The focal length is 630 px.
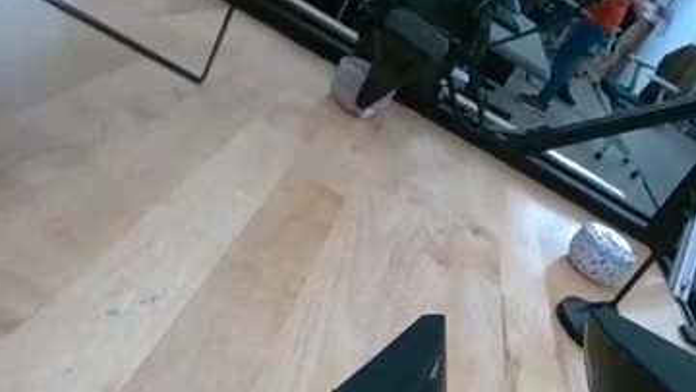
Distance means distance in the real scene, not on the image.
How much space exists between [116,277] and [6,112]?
139 mm

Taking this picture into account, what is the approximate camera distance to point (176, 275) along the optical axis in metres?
0.338

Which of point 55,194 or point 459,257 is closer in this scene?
point 55,194

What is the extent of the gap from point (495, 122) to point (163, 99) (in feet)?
1.452

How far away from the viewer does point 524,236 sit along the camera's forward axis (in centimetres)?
59.3

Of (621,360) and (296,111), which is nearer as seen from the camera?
(621,360)

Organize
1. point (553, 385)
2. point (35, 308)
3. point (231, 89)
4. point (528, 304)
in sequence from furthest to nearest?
point (231, 89) > point (528, 304) > point (553, 385) > point (35, 308)

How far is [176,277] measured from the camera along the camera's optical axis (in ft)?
1.105

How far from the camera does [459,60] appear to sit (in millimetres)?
737

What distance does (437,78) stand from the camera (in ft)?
2.464

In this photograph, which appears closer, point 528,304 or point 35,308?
point 35,308

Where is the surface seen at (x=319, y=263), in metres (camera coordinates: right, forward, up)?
(-0.016, 0.402, -0.043)

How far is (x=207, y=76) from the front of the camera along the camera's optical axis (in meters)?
0.560

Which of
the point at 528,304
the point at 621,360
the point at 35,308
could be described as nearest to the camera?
the point at 621,360

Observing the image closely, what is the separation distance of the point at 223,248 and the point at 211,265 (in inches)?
0.76

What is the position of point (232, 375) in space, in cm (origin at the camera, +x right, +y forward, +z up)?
(-5.2, 29.7, -8.3)

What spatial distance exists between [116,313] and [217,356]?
48 mm

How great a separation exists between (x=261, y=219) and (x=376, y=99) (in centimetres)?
23.9

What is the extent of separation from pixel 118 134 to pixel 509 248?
0.328 m

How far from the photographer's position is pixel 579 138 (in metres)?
0.736

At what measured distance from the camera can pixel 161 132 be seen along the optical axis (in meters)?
0.450

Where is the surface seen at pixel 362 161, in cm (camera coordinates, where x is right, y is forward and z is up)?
(1.5, 56.4, 3.1)

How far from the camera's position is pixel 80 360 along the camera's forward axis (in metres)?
0.272
